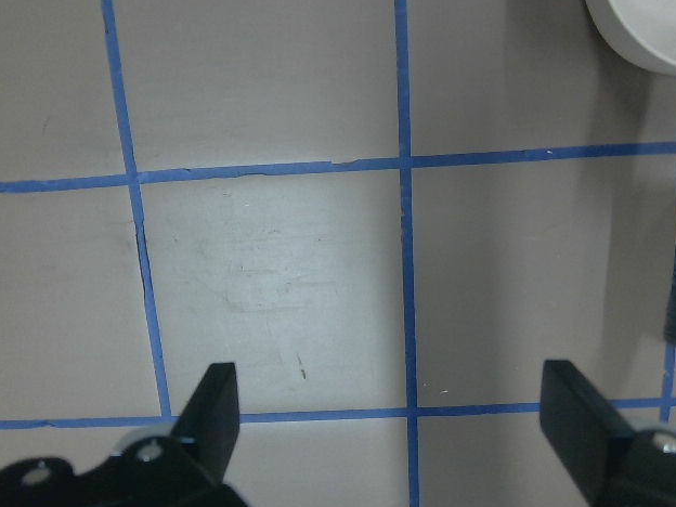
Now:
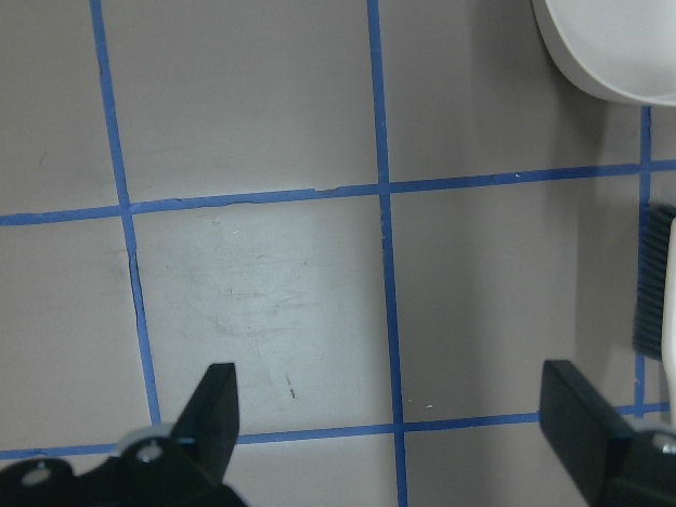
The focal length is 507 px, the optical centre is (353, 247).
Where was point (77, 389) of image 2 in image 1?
[84, 362]
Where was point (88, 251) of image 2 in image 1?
[94, 222]
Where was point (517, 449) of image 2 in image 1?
[534, 438]
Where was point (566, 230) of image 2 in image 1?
[599, 212]
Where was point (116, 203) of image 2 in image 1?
[123, 171]
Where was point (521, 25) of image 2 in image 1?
out of view
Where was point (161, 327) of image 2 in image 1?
[170, 302]
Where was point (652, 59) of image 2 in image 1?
out of view
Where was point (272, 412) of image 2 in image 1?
[282, 391]
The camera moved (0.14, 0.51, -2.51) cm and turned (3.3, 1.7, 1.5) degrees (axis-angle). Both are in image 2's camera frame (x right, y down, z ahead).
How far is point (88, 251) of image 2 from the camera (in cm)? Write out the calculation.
Same point in image 1: (94, 222)
Lens distortion: small
Corrected for the turn = (94, 222) rotated by (-3.3, -1.7, -1.5) degrees = (75, 258)
Disparity in x = 75 − 88 = -13 px
Pixels from centre = 75 − 353 = -278 px
Depth = (focal length × move right − pixels from centre × move ahead) ÷ disparity = (507 × 0.14 − (-278) × (-2.51)) ÷ (-13) = (70.98 − 697.78) ÷ (-13) = -626.8 ÷ (-13) = 48.2 cm
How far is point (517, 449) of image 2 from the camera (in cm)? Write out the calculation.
Same point in image 1: (534, 438)
Lens distortion: small
Corrected for the turn = (534, 438) rotated by (-3.3, -1.7, -1.5) degrees = (527, 465)
Disparity in y = 465 − 449 = 16 px
Pixels from centre = 465 − 247 = 218 px
Depth = (focal length × move down − pixels from centre × move ahead) ÷ disparity = (507 × 0.51 − 218 × (-2.51)) ÷ 16 = (258.57 − (-547.18)) ÷ 16 = 805.75 ÷ 16 = 50.4 cm
